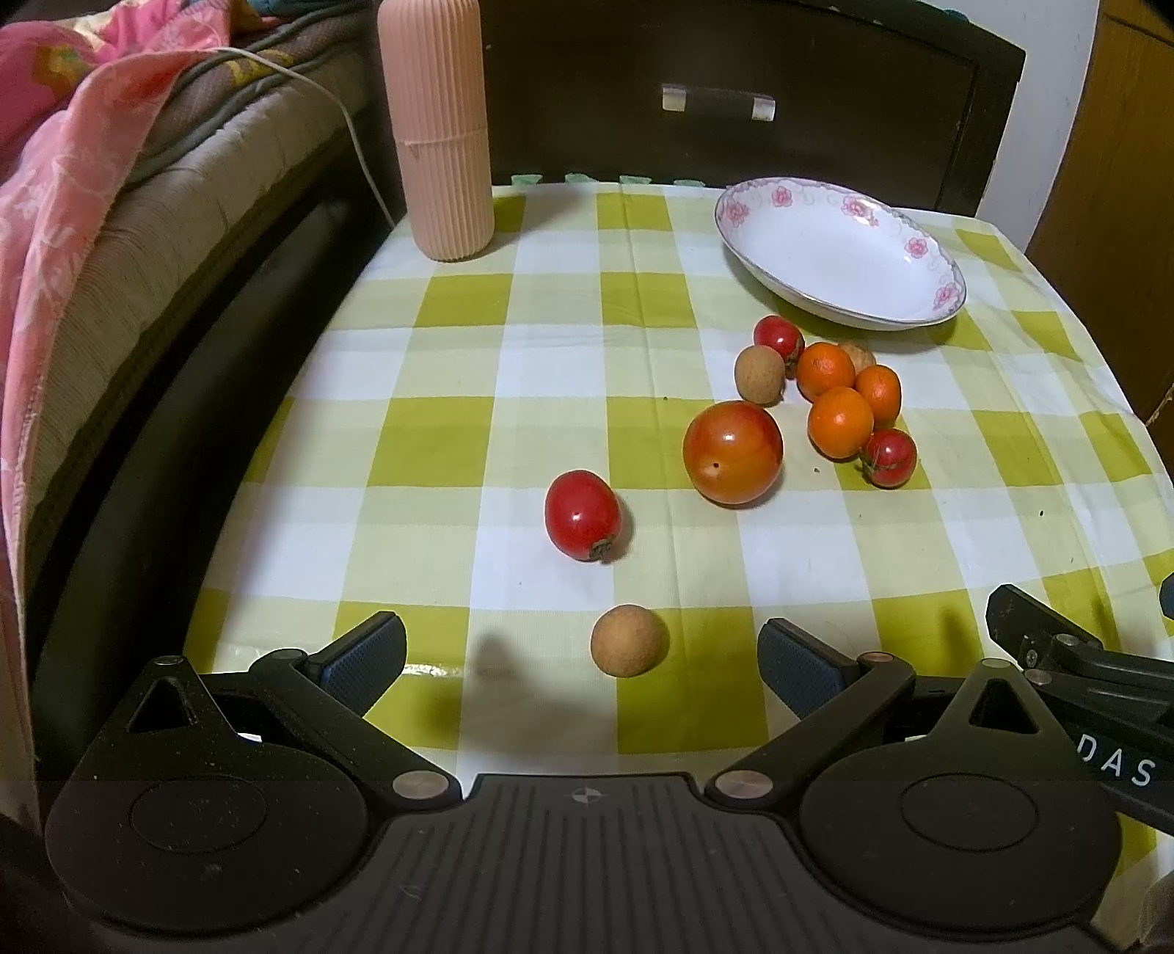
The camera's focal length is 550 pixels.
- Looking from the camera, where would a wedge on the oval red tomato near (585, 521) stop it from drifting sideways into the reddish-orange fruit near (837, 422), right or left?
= right
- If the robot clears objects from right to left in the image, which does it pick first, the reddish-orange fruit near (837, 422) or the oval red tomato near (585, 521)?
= the reddish-orange fruit
